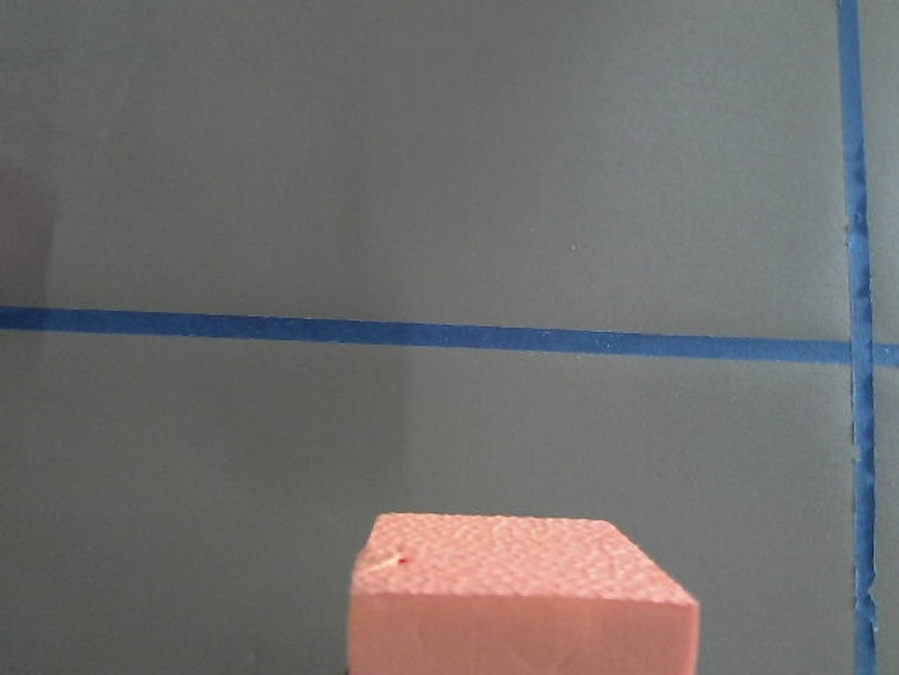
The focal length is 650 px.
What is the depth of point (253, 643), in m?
0.280
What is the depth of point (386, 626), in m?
0.096
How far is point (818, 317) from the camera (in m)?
0.302
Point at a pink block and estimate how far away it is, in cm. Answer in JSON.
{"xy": [457, 594], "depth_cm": 9.9}
